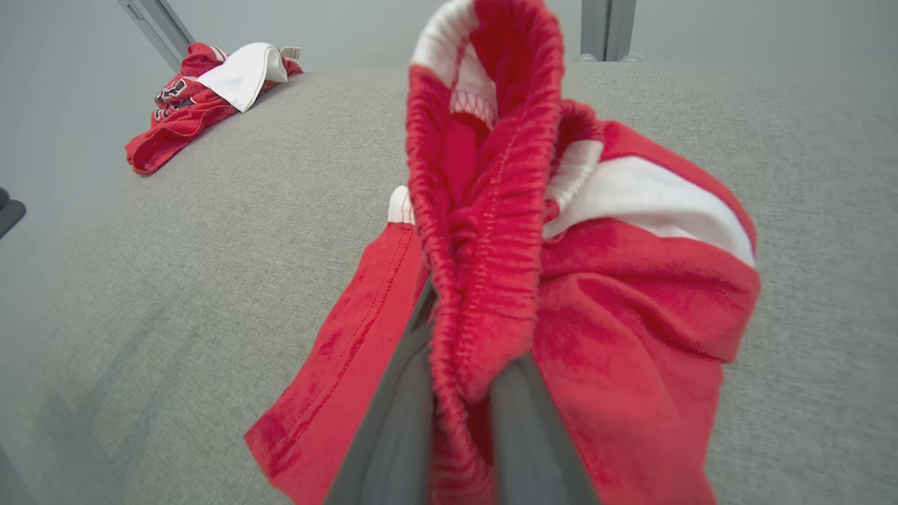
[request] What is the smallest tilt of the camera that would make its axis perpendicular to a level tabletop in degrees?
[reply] 38
